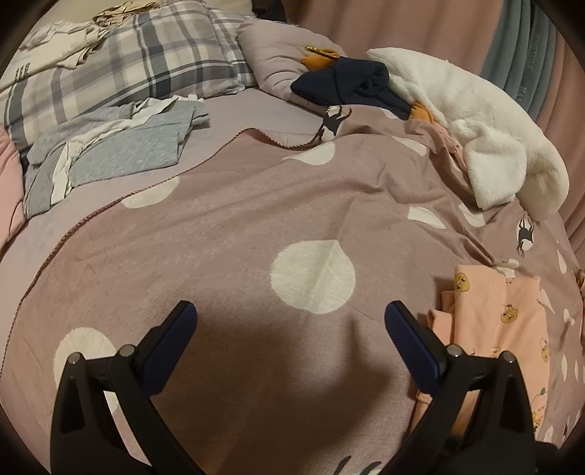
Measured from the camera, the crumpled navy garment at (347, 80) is 37.9 cm away.
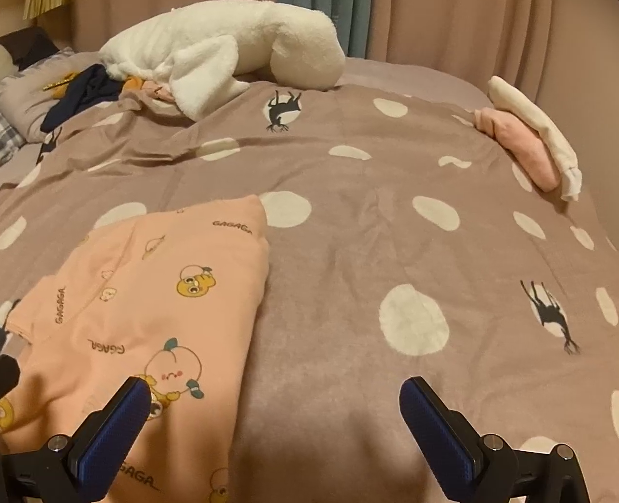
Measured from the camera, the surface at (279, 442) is 14.7 cm away.
